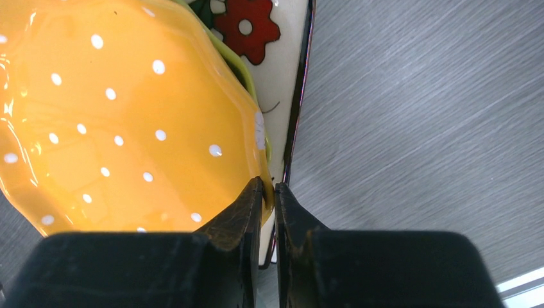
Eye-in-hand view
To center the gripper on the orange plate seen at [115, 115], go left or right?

Left.

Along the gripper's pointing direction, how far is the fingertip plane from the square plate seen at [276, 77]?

0.063 m.

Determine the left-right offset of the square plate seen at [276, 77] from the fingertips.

0.004 m to the right.

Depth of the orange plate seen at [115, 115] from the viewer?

0.167 m.

